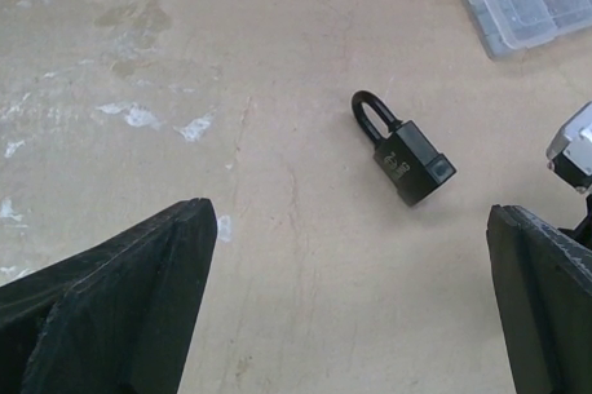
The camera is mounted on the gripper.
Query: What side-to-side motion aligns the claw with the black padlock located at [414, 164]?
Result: right: 31 mm
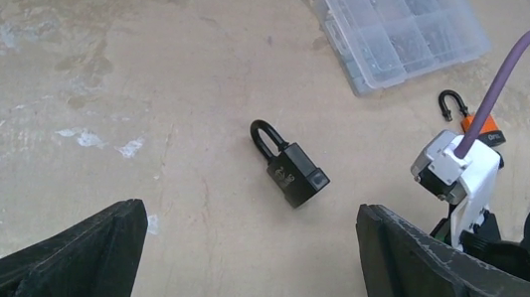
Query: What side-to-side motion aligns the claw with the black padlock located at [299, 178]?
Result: right: 32 mm
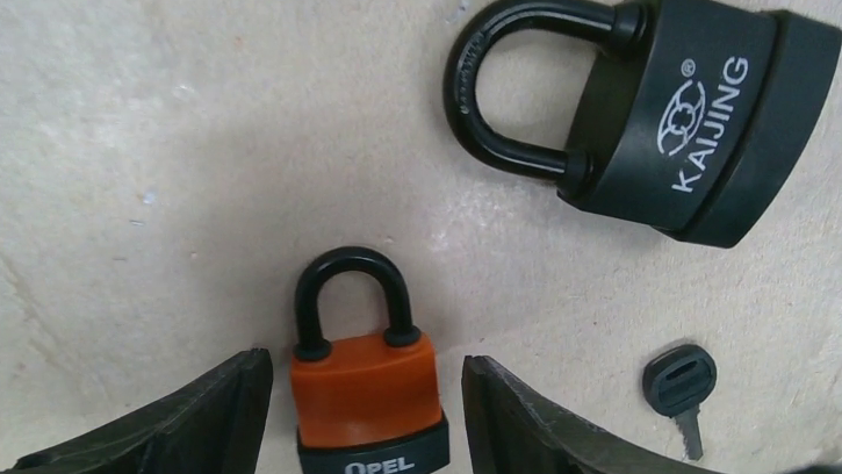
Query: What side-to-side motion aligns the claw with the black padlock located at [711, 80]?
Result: right: 81 mm
